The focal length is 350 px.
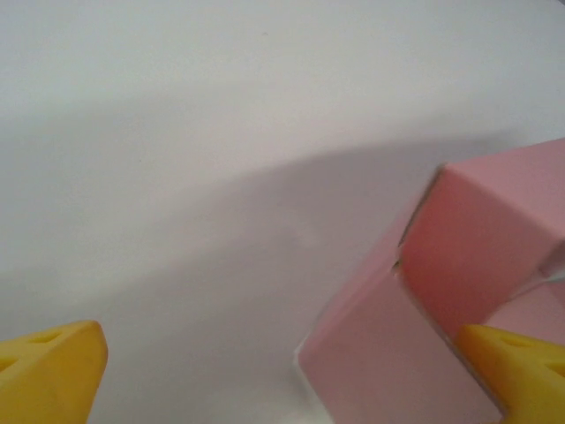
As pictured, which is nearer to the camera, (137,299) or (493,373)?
(493,373)

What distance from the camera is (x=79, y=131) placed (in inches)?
7.75

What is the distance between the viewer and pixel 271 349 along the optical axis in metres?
0.164

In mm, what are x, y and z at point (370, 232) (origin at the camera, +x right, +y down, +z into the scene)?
(56, 13, 214)

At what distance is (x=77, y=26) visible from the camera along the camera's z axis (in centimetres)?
23.8

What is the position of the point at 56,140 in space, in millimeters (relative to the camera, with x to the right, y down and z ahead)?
(-123, -40, 190)

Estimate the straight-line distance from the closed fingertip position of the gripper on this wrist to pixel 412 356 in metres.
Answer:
0.041

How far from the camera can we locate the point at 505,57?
15.33 inches

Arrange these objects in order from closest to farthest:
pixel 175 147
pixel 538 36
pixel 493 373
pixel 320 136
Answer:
pixel 493 373 < pixel 175 147 < pixel 320 136 < pixel 538 36

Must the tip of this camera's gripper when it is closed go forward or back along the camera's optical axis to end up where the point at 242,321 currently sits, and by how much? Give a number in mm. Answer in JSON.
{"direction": "forward", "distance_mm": 74}

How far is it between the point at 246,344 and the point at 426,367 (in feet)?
0.284

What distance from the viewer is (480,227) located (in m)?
0.086

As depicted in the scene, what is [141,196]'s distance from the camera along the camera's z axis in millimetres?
187

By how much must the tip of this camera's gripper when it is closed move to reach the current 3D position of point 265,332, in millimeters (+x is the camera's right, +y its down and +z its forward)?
(-9, 24, 74)

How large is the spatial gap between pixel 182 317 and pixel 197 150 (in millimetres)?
101

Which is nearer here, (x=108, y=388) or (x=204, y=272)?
(x=108, y=388)

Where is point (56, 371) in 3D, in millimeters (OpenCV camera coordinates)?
(-48, 34, 74)

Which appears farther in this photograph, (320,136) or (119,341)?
(320,136)

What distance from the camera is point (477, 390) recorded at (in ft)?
0.276

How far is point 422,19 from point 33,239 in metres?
0.424

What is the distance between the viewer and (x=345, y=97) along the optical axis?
0.278 meters

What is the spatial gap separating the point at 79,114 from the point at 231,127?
91mm

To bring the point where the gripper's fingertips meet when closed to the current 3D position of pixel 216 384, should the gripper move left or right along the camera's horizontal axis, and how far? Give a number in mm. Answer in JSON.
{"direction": "left", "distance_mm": 29}

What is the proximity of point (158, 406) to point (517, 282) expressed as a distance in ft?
0.450

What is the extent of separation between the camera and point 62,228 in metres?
0.167

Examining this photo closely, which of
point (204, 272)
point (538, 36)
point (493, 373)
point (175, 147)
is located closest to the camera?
point (493, 373)

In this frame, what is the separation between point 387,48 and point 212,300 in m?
0.297
